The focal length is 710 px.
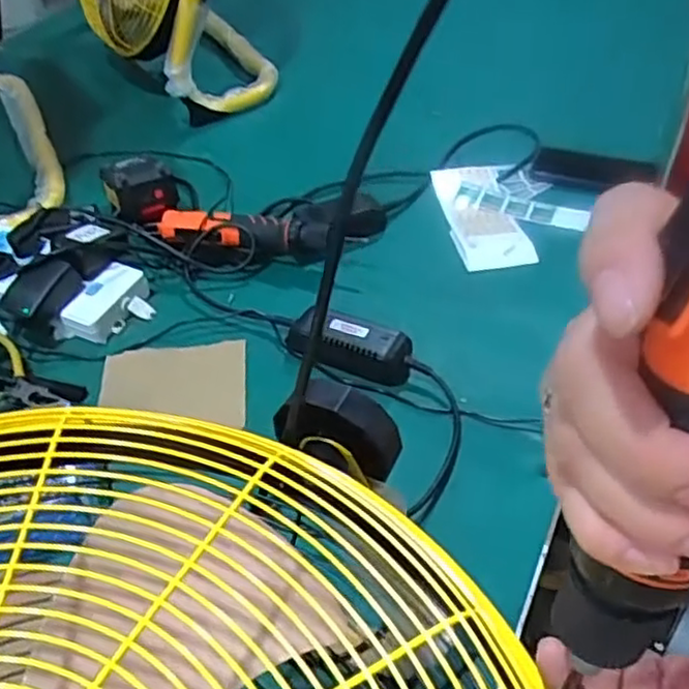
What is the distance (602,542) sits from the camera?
19.3cm

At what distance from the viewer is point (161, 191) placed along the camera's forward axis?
2.922 feet

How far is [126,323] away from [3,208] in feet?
1.011

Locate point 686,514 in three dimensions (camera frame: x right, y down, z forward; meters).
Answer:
(0.085, 0.042, 0.176)

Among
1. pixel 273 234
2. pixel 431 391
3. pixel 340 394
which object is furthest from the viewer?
pixel 273 234

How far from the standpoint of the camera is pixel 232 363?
0.751 m

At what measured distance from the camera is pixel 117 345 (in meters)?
0.773

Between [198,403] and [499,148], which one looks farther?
[499,148]

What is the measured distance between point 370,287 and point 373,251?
0.209ft

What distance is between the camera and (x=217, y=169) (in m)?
1.039

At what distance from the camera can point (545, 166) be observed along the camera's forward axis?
1.011 metres

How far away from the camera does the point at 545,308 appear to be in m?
0.809

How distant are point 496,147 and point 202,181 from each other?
46.7cm

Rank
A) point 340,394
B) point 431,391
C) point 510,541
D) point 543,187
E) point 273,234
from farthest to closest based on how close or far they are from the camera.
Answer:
point 543,187 → point 273,234 → point 431,391 → point 510,541 → point 340,394

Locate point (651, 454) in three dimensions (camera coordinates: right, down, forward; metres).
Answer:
(0.074, 0.026, 0.170)

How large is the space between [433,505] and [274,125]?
2.528ft

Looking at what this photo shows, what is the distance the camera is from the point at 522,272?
0.851 metres

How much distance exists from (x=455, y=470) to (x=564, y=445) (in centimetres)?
44.8

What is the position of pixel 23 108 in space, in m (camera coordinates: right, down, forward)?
(-0.505, -0.371, 1.114)

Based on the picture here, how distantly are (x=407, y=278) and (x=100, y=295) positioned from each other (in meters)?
0.352

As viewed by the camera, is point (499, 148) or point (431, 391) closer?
point (431, 391)

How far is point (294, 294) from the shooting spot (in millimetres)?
829
